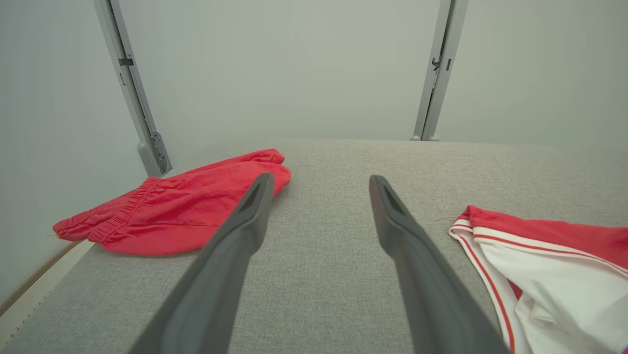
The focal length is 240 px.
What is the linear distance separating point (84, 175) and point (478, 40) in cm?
115.3

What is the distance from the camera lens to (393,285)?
0.726 feet

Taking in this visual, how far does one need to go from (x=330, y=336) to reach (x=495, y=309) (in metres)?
0.146

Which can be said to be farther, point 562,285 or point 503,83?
point 503,83

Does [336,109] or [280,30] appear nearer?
[280,30]

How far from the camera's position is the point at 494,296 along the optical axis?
8.28 inches

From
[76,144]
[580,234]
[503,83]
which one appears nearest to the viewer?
[580,234]

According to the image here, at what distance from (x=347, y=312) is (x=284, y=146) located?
13.13 inches

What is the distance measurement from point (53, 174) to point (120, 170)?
193mm

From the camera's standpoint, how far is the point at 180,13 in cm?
70.4

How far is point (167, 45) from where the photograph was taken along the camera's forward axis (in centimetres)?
74.9

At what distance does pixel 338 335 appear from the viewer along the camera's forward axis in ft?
0.625

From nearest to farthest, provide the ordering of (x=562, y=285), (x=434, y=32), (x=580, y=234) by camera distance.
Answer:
1. (x=562, y=285)
2. (x=580, y=234)
3. (x=434, y=32)

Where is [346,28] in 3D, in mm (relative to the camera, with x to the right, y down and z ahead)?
(98, -422, 714)

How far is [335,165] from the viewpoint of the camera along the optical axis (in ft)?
1.311

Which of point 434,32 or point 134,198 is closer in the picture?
point 134,198

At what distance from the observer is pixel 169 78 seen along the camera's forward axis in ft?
2.621

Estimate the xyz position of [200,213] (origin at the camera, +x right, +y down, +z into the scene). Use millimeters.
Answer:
(-129, 50, 272)

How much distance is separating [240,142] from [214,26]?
44.9 cm

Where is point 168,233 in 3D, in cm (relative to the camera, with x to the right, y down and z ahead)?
(-16.1, 7.1, 26.1)

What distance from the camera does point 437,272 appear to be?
6.3 cm

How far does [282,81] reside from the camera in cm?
79.5

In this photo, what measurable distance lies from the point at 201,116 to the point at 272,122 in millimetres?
257
